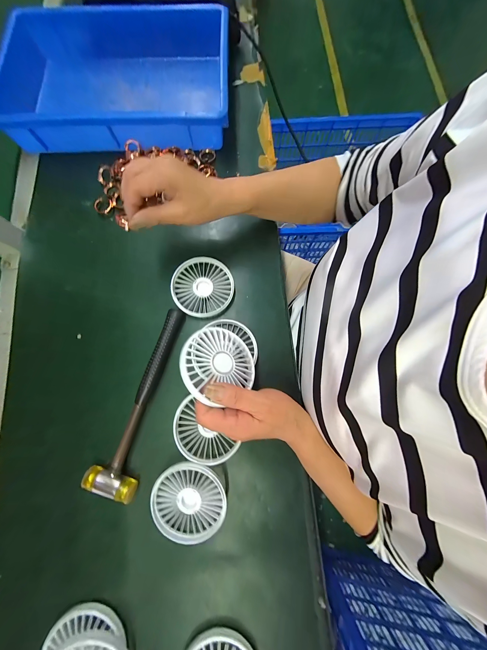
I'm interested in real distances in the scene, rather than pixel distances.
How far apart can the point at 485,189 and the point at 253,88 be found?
0.471m

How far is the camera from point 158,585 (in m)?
0.260

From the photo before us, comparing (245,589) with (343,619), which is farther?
(343,619)

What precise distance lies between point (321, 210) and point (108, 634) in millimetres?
574

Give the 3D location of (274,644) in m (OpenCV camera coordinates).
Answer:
(0.034, 0.356, 0.246)

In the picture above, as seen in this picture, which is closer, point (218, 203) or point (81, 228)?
point (218, 203)

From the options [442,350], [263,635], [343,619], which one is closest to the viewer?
[442,350]

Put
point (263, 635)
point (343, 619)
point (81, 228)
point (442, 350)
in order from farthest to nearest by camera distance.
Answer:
point (343, 619), point (81, 228), point (263, 635), point (442, 350)

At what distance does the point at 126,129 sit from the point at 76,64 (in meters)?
0.235

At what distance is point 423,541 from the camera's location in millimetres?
167

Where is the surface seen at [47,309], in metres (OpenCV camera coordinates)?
(-0.302, -0.023, 0.339)

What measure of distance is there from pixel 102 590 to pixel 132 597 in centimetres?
3.6

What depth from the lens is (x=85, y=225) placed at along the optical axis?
357mm

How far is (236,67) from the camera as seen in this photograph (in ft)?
1.360

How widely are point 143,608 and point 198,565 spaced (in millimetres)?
73

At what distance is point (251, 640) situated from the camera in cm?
24.9

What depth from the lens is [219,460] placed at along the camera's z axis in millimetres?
274

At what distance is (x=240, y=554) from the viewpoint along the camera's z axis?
0.872ft

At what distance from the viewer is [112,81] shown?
1.344 ft

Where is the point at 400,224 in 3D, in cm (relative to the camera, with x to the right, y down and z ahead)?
(13.4, -8.5, 18.8)

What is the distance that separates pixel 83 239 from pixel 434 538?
0.532 meters

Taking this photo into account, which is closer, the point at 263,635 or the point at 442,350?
the point at 442,350

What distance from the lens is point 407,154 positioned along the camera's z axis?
208 millimetres
